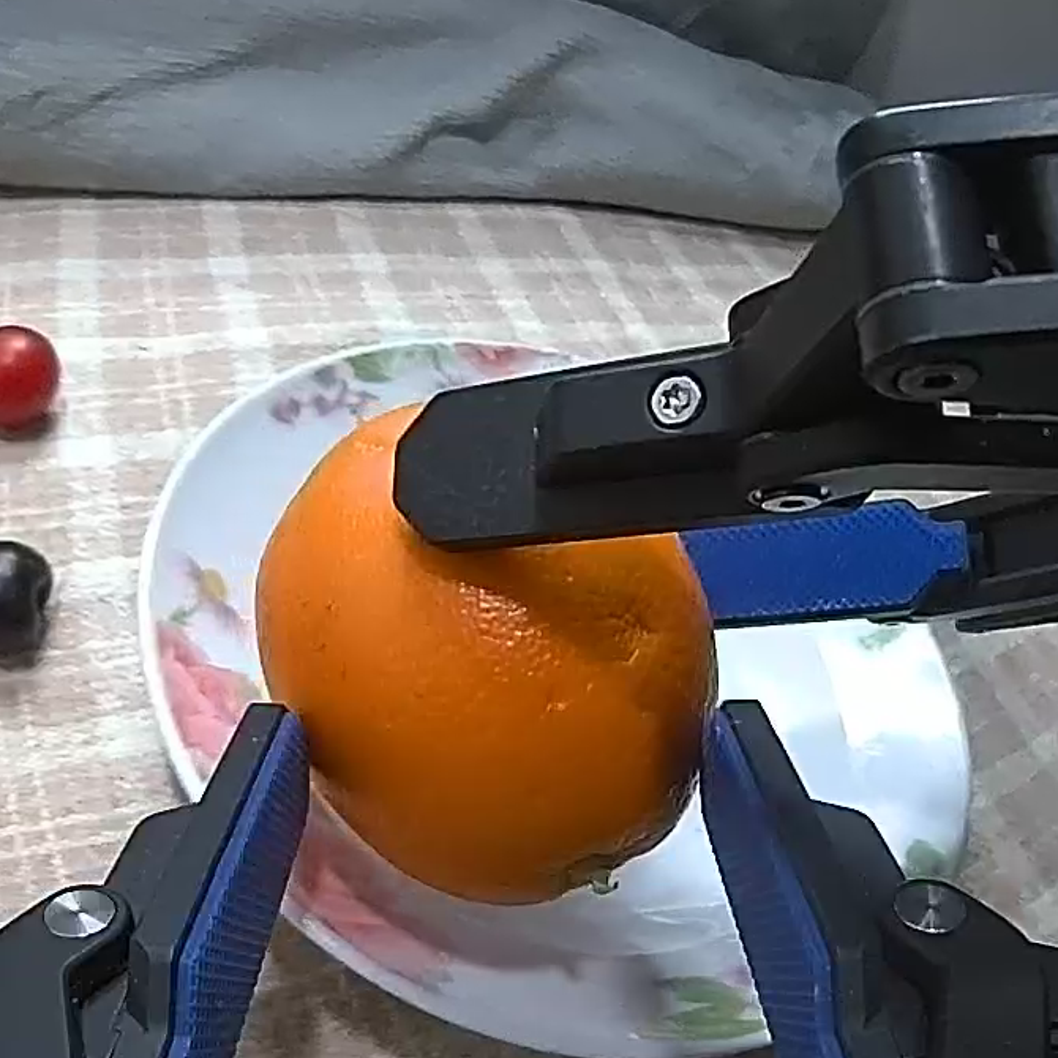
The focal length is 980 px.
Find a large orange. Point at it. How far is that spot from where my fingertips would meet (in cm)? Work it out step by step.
Where the fingertips would meet: at (505, 727), depth ≈ 13.1 cm
Large orange: at (502, 717), depth ≈ 11.1 cm
Forward = object depth − fingertip depth = 11.1 − 13.1 = -2.0 cm
Right of the fingertips ≈ 0.0 cm
Down from the fingertips ≈ -0.6 cm
Total distance = √(forward² + right² + down²) = √((-2.0)² + 0.0² + (-0.6)²) = 2.1 cm
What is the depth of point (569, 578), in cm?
11.3
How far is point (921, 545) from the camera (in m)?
0.144
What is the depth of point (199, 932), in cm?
7.6
